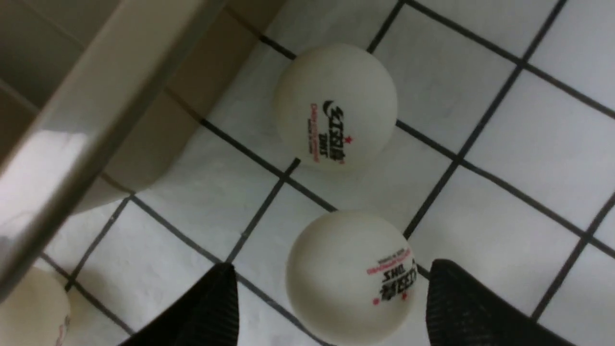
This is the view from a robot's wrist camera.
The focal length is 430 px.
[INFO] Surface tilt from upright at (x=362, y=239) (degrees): 53°
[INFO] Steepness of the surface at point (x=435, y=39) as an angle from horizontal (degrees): 0°
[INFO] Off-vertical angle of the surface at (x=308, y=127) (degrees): 53°
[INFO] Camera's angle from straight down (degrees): 14°
